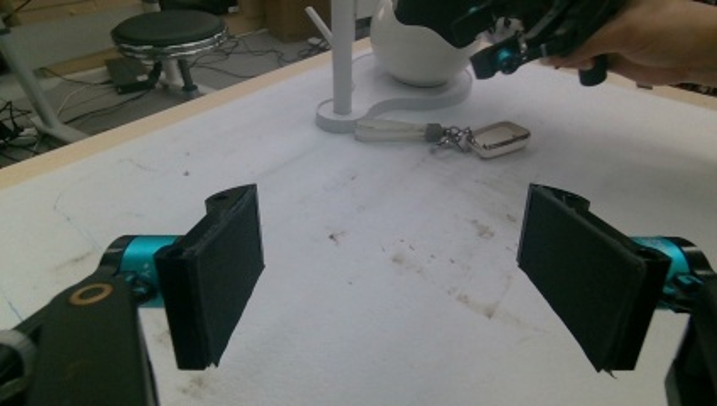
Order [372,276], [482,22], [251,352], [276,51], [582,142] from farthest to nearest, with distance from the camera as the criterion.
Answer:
[276,51] > [582,142] > [482,22] > [372,276] > [251,352]

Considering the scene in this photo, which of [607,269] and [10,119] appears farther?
[10,119]

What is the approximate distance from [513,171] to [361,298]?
0.672ft

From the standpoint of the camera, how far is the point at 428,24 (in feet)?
1.29

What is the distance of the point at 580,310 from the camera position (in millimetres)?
82

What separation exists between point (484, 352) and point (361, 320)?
0.240ft

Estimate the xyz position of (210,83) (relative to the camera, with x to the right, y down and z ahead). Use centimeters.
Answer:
(-82.7, -66.6, 203.9)

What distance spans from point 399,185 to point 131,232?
216 millimetres

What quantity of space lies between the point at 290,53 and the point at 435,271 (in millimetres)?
2477

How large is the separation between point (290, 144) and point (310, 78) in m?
0.17

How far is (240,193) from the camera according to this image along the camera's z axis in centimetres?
9.4

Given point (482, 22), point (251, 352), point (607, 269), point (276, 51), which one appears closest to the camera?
point (607, 269)

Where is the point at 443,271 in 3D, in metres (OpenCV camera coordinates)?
(0.059, 0.047, 0.253)

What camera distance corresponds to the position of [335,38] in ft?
1.15

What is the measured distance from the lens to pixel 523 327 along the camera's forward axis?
0.22 meters

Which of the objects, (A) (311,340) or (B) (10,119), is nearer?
(A) (311,340)

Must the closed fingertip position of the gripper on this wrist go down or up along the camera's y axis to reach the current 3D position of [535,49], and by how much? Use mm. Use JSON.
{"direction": "up", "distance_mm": 135}

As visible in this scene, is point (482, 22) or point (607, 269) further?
point (482, 22)

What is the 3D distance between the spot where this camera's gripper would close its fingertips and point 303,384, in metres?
0.12

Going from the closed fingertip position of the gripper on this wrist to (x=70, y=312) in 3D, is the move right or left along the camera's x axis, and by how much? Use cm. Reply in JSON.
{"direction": "left", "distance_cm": 5.6}

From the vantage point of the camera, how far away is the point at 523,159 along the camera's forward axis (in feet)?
1.19

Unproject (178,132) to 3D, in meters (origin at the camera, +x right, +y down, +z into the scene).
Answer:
(-0.190, -0.074, 0.385)

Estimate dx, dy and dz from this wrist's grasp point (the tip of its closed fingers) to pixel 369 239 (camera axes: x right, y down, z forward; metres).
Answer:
(-0.002, 0.020, 0.162)

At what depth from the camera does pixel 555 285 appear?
9.2 centimetres

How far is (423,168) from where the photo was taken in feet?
1.14

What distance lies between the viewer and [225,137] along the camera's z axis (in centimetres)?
37.8

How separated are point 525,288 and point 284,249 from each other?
0.549 ft
